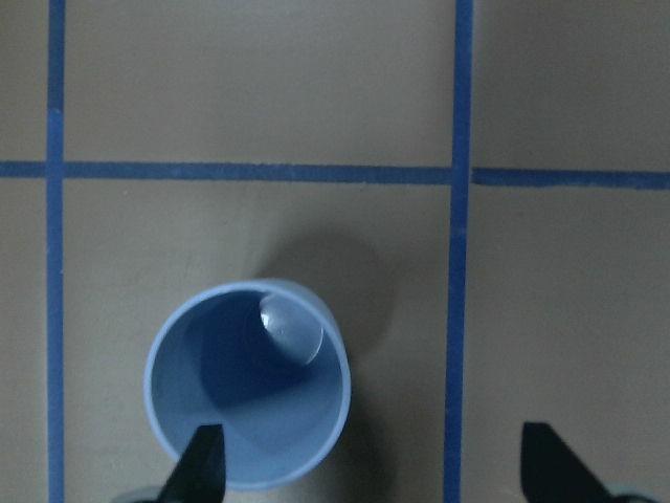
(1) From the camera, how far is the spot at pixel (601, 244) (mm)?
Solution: 275 mm.
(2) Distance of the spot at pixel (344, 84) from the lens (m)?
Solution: Its depth is about 0.275 m.
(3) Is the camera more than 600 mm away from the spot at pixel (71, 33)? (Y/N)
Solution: N
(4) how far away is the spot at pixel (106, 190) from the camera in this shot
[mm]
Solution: Its depth is about 282 mm.
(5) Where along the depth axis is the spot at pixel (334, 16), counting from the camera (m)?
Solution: Close to 0.274 m.
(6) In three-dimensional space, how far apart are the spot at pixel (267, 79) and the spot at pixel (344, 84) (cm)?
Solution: It comes to 4.4 cm.
